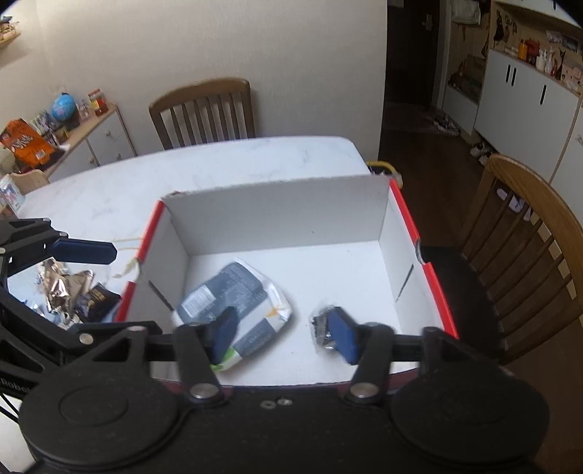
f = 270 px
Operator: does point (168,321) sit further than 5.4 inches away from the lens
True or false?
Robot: True
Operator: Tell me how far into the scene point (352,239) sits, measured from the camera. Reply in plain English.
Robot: The estimated depth of point (352,239) from the camera is 35.9 centimeters.
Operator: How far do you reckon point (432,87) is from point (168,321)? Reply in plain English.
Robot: The distance separating point (432,87) and point (168,321) is roughly 314.0 centimeters.
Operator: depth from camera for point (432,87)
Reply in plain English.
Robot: In this image, the depth of point (432,87) is roughly 221.1 centimeters.
